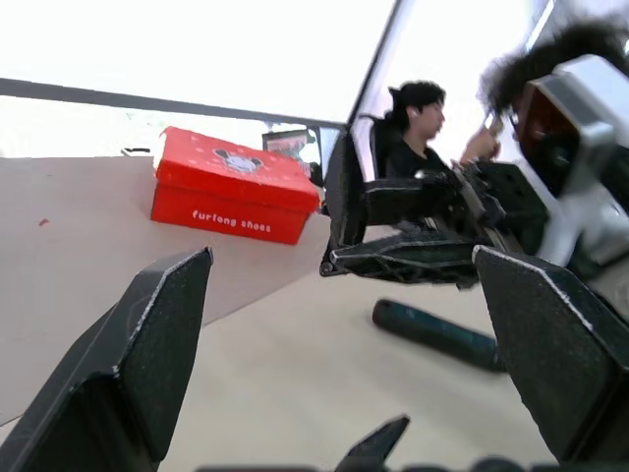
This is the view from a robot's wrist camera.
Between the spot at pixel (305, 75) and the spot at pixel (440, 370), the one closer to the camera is the spot at pixel (440, 370).
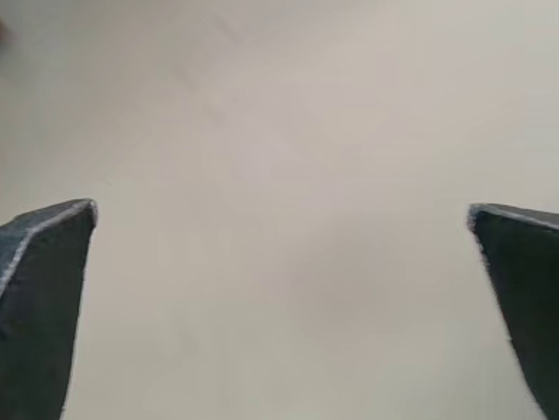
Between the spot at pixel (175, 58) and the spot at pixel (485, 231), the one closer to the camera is the spot at pixel (485, 231).
